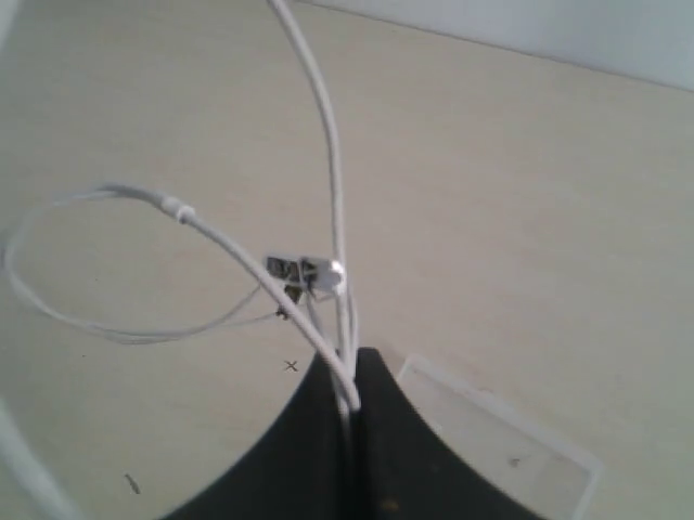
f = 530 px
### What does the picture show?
White cables hang in front of a dark gripper above a plain beige surface, with a clear rectangular object lying on it.

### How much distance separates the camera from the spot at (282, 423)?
85 mm

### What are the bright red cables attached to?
The cables are white, not red, and a small shiny piece is visible among them.

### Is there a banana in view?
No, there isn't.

